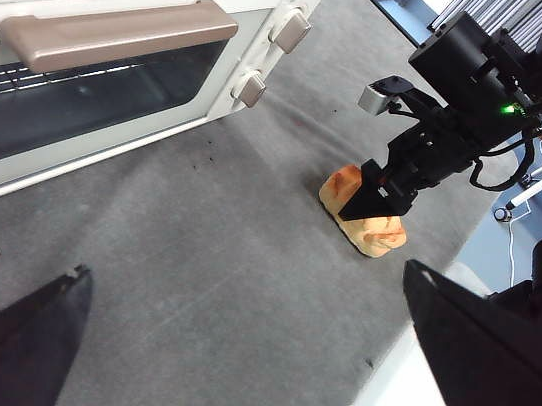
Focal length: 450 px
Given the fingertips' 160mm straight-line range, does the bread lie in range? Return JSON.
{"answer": false}
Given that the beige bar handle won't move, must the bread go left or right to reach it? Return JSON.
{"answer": "left"}
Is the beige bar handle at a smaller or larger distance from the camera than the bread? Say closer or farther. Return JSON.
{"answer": "closer"}
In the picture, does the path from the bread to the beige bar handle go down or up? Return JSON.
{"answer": "up"}
